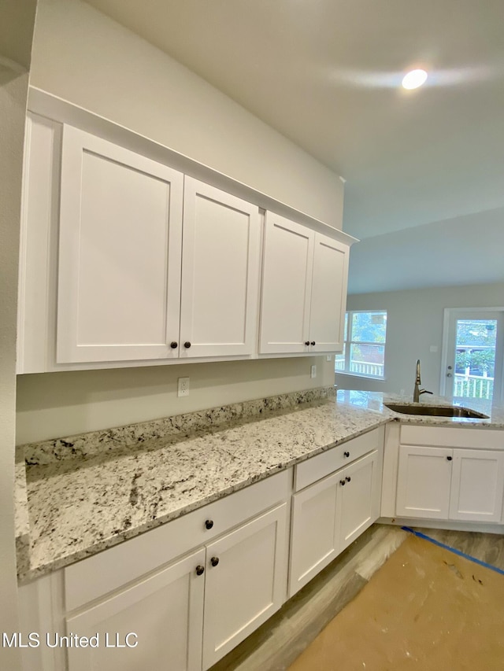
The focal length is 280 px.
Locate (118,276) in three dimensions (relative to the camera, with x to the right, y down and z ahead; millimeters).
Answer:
(-519, -230, 1103)

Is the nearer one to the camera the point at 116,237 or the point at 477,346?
the point at 116,237

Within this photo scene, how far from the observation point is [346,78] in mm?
1486

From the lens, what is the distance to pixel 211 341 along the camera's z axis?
4.66 ft

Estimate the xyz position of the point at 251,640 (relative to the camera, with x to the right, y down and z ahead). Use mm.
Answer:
(-2, 1483, 1377)

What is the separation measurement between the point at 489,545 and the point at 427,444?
0.85 metres

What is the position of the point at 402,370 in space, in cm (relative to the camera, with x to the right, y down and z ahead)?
(294, 69, 555)

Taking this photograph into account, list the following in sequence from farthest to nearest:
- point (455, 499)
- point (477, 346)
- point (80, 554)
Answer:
point (477, 346) → point (455, 499) → point (80, 554)

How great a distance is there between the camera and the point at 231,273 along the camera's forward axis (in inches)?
58.4

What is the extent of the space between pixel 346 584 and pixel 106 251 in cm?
223

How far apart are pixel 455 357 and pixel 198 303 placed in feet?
17.1

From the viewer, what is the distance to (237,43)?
4.40 feet

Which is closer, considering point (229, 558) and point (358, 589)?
point (229, 558)

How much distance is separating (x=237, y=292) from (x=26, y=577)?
1258 mm

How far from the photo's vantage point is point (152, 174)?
3.81ft

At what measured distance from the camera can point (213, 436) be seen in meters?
1.53

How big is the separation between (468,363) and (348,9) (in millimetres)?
5174

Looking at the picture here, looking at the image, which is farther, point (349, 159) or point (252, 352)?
point (349, 159)

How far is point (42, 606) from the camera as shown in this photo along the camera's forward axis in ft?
2.46

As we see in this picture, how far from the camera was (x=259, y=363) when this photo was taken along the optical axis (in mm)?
1985

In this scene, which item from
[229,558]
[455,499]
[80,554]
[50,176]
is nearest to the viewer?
[80,554]

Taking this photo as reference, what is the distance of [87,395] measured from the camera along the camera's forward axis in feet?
4.16

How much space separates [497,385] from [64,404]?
568 cm
